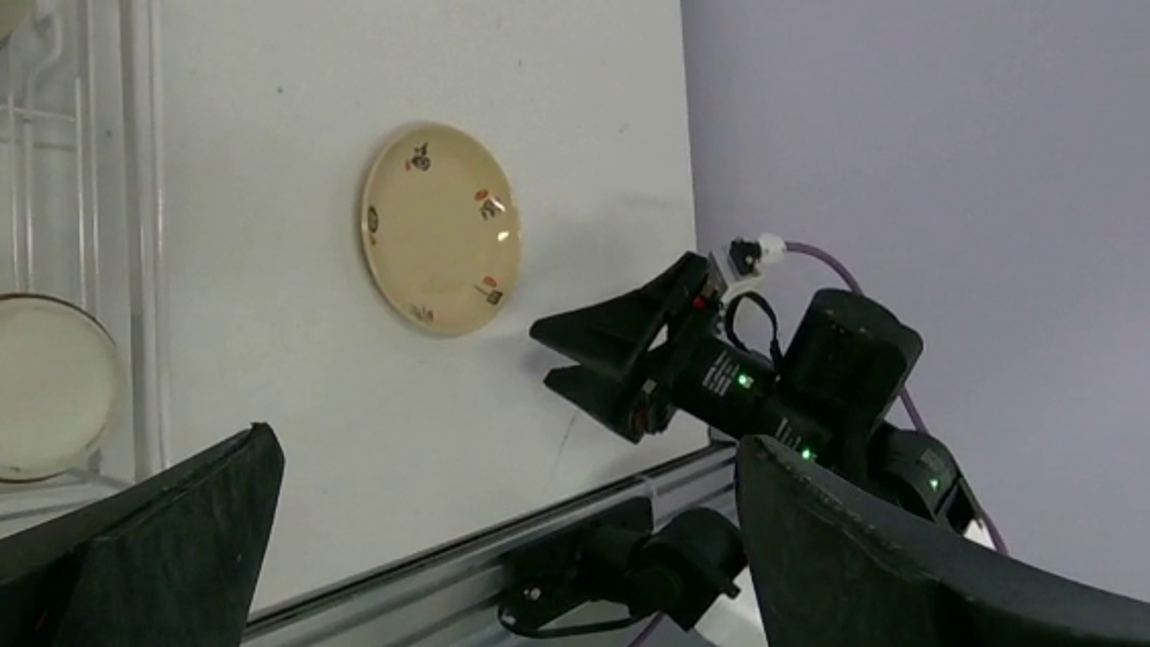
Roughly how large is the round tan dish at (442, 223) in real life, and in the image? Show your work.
Physical size ~ 15.3 cm
Opposite edges: (440, 125), (440, 333)
Apparent size = 333 - 125 = 208 px
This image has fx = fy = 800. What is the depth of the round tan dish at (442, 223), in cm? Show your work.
Depth = focal length * physical size / apparent size = 800 * 15.3 / 208 = 58.8 cm
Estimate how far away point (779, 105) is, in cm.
84.3
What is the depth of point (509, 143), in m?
0.654
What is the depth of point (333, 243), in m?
0.529
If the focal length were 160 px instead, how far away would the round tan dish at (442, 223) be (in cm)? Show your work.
Depth = focal length * physical size / apparent size = 160 * 15.3 / 208 = 11.8 cm
